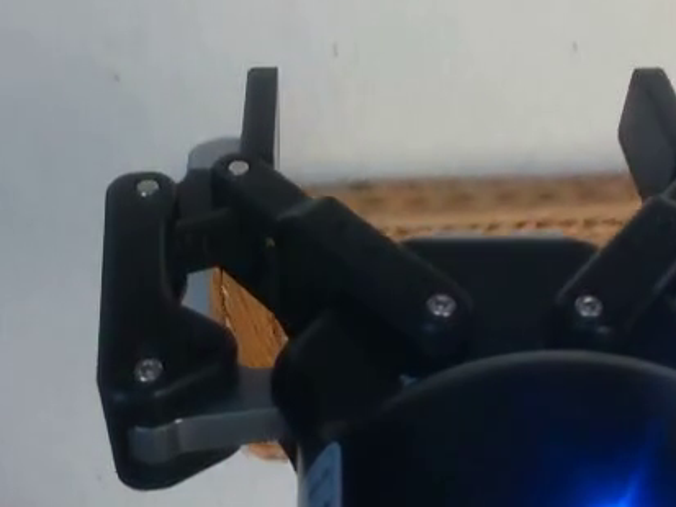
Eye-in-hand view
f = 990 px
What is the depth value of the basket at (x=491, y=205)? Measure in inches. ~20.3 inches.
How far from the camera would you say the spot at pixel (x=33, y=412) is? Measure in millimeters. ~666 millimeters.
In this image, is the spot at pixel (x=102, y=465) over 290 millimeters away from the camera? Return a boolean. True
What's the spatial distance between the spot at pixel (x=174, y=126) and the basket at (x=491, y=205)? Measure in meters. ~0.174 meters.
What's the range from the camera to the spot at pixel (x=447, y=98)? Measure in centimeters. ~53.3 centimeters.
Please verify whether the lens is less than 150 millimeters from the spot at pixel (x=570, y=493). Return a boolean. True
